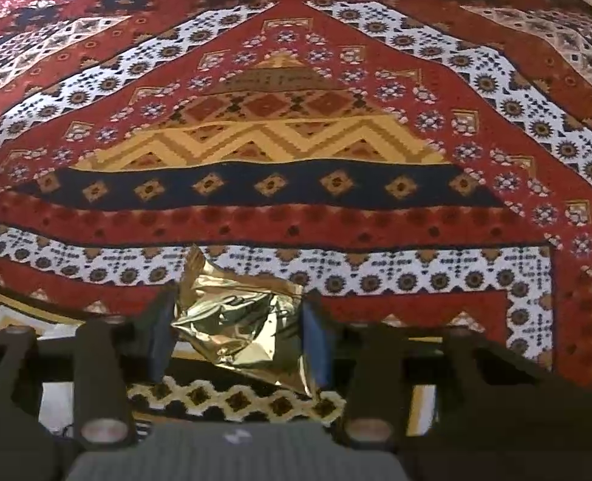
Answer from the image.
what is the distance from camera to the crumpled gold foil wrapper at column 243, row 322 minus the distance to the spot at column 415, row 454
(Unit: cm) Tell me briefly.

Looks like 7.1 cm.

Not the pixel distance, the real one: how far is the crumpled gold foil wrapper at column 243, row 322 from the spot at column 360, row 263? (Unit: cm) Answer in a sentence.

It comes to 8.6 cm.

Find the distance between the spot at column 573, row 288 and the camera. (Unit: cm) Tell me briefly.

Approximately 18.9 cm.

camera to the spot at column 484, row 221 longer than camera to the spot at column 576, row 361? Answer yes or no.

Yes

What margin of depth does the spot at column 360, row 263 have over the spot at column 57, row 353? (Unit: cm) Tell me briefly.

Roughly 12.1 cm.

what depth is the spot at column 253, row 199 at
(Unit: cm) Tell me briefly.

21.7 cm, roughly.

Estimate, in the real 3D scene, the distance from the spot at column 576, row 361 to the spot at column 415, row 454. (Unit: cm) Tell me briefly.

Somewhere around 16.7 cm.

